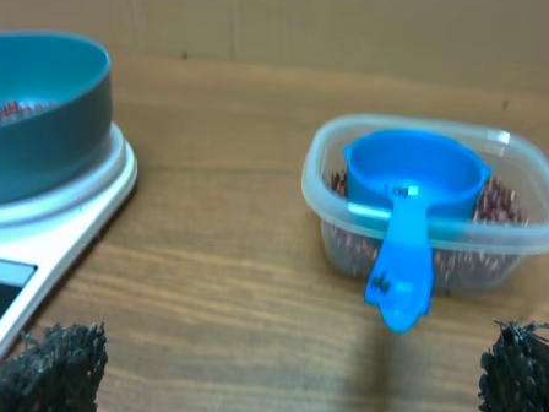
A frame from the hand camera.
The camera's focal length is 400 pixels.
- What is the distance between the camera and the scoop @ [416, 178]?
(a) 882 mm (b) 506 mm (c) 1536 mm (d) 290 mm
- d
- Need to know the nearer one: the point at [80, 59] or the scale @ [48, 248].
(a) the point at [80, 59] (b) the scale @ [48, 248]
- b
- Tell me how far into the scene the point at [520, 173] sits, measured from the camera.
(a) 91 mm (b) 265 mm (c) 156 mm (d) 451 mm
- b
- In the actual world, the scoop @ [416, 178] is how far from the scale @ [48, 248]?
(a) 700 mm (b) 257 mm (c) 424 mm (d) 1157 mm
- b
